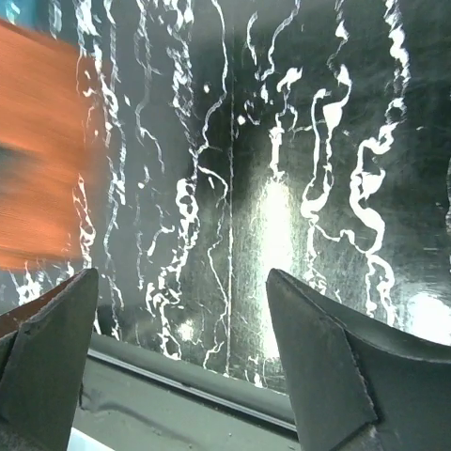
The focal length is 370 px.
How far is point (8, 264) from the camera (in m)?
0.237
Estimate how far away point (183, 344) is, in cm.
40.9
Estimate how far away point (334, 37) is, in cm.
28.3
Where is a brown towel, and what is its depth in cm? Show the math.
Position in the image: (19, 101)
Endpoints: (16, 27), (30, 263)
Apparent size = sqrt((30 - 16)**2 + (263 - 27)**2) = 236 px
Physical size ~ 14.0 cm
Depth = focal length * physical size / apparent size = 370 * 14.0 / 236 = 21.9 cm
